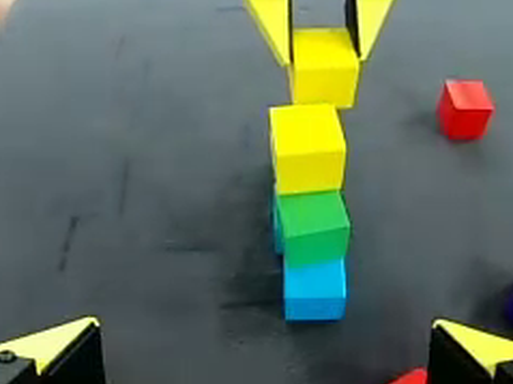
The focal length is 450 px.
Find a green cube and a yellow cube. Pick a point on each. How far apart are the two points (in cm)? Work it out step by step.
Green cube: at (312, 217), depth ≈ 20.3 cm
Yellow cube: at (308, 142), depth ≈ 19.4 cm
Gap across the image ≈ 3.4 cm
Depth gap = 20.3 − 19.4 = 0.9 cm
Straight-line distance = √(gap across the image² + depth gap²) = √(3.4² + 0.9²) = 3.5 cm
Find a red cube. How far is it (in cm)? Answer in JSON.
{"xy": [464, 104], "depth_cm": 29.0}
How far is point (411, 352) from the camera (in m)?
0.214
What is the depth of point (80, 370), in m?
0.090
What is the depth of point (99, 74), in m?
0.380
